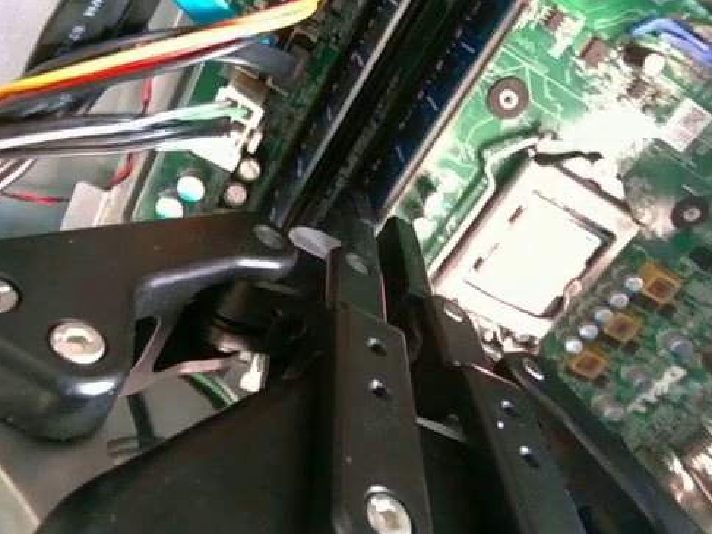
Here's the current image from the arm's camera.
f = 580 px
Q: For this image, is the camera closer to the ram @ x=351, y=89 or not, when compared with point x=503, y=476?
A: no
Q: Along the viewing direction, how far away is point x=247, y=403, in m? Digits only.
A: 0.083
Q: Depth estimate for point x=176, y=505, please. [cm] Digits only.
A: 6.2
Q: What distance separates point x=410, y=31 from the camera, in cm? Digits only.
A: 15.1
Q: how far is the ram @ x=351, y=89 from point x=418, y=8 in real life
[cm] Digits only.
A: 2.8
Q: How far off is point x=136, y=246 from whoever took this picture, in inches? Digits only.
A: 3.7
